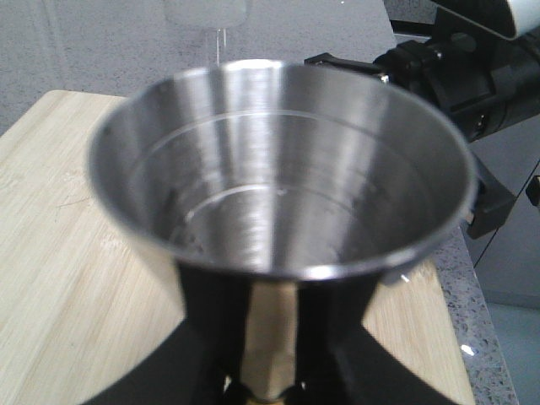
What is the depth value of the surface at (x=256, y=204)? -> 125 mm from the camera.
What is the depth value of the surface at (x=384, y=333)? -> 192 mm from the camera.
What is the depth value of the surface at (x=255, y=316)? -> 61 mm from the camera.
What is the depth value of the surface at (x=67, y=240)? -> 223 mm from the camera.
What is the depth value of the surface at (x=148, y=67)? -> 423 mm from the camera.
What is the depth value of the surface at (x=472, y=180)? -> 72 mm from the camera.
